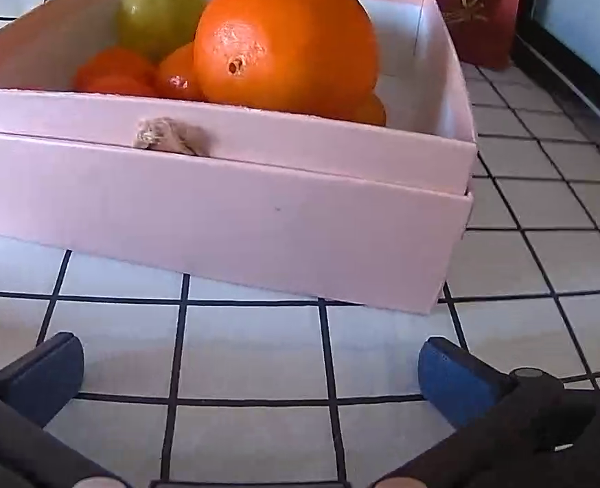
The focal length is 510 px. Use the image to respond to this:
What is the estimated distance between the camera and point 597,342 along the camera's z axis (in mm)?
173

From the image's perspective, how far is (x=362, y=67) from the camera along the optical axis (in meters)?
0.18

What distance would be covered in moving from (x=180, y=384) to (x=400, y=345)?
0.240 ft

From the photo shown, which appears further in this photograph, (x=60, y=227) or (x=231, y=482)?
(x=60, y=227)

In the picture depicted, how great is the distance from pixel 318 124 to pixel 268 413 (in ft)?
0.28

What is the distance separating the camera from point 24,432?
65mm

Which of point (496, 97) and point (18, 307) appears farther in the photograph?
point (496, 97)

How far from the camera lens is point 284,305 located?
0.584ft

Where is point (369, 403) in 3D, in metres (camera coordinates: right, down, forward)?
(0.022, 0.049, 0.152)

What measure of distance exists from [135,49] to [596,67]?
0.931 ft

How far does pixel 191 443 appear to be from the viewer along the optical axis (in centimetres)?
13.7

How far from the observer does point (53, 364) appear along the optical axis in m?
0.11

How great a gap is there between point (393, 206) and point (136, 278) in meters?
0.10

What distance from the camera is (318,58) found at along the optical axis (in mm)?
164

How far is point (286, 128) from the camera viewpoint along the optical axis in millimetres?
135

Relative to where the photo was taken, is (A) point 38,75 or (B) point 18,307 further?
(A) point 38,75

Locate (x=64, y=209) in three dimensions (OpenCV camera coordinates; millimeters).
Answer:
(-84, -12, 169)
